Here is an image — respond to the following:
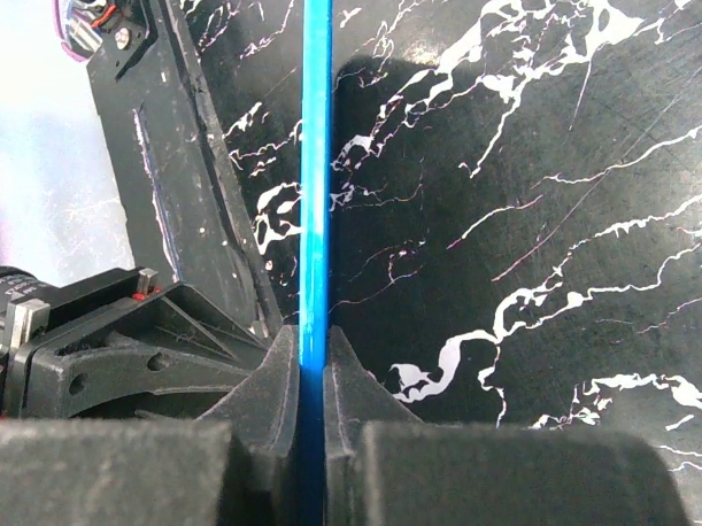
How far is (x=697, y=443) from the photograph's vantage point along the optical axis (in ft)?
0.684

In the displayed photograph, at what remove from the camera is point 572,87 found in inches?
9.37

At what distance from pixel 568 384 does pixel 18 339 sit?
0.227 metres

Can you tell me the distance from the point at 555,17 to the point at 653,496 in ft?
0.852

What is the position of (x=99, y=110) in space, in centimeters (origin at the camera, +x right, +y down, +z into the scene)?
(-25.5, -15.4, 48.8)

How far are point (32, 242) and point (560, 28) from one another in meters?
0.595

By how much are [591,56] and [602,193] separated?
0.063m

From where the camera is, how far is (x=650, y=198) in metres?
0.220

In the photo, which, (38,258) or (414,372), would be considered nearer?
(414,372)

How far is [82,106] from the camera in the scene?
0.510 meters

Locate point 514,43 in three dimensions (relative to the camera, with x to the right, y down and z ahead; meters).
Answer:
(0.081, -0.109, 0.254)

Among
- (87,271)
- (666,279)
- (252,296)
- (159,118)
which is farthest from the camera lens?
(87,271)

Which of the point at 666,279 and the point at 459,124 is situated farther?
the point at 459,124

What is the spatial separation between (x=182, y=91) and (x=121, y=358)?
1.005 ft

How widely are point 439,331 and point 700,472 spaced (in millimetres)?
124

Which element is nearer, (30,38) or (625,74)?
(625,74)

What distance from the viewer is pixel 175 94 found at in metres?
0.418

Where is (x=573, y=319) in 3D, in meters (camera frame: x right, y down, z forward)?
(0.102, 0.026, 0.236)

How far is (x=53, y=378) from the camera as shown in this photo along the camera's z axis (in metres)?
0.151

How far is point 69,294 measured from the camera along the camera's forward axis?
0.186 metres

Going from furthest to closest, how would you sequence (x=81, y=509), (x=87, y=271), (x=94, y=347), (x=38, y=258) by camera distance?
1. (x=38, y=258)
2. (x=87, y=271)
3. (x=94, y=347)
4. (x=81, y=509)

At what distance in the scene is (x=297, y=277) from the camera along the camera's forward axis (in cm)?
33.3

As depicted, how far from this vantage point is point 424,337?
0.279 m
